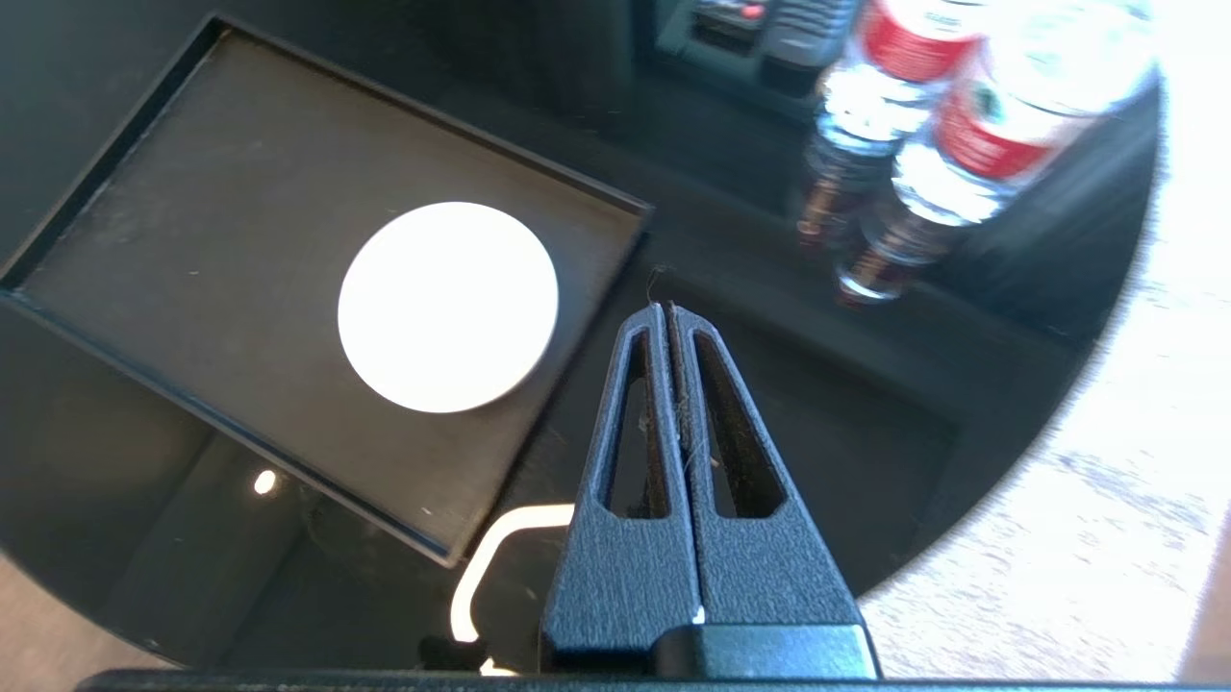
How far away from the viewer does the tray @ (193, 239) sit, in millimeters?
414 millimeters
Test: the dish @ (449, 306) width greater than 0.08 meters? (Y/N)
Y
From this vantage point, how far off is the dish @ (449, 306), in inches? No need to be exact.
15 inches
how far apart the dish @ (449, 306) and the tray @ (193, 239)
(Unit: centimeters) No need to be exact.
20 centimeters
